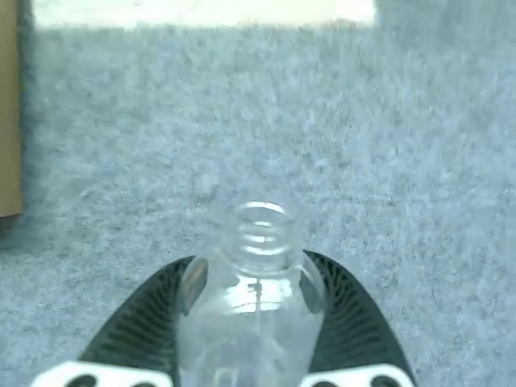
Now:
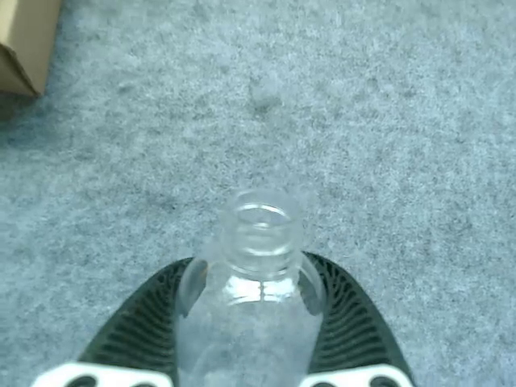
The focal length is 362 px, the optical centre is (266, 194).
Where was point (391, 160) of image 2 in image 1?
[324, 229]
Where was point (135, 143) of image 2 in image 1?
[100, 239]
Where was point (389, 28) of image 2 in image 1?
[325, 97]
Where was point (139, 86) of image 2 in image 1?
[98, 191]
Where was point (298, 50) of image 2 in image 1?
[236, 136]
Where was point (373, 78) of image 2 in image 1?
[308, 153]
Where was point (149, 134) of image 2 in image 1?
[111, 230]
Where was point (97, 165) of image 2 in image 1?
[74, 260]
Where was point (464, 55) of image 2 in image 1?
[404, 115]
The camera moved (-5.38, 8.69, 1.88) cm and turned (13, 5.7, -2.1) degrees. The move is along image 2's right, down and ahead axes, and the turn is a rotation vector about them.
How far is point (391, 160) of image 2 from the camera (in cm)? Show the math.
In image 1: (324, 229)
Lens distortion: small
With the camera's turn undone = (324, 229) rotated by (-13, -5.7, 2.1) degrees = (286, 316)
Shift in y = 316 - 160 = 156 px
Pixels from centre = 316 - 194 = 122 px
Depth = (focal length × move down - pixels from centre × move ahead) / shift = (362 × 8.69 - 122 × 1.88) / 156 = (3145.78 - 229.36) / 156 = 2916.42 / 156 = 18.7 cm
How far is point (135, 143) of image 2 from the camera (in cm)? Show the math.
In image 1: (100, 239)
Lens distortion: small
With the camera's turn undone = (100, 239) rotated by (-13, -5.7, 2.1) degrees = (40, 324)
Shift in y = 324 - 143 = 181 px
Pixels from centre = 324 - 194 = 130 px
Depth = (focal length × move down - pixels from centre × move ahead) / shift = (362 × 8.69 - 130 × 1.88) / 181 = (3145.78 - 244.4) / 181 = 2901.38 / 181 = 16.0 cm
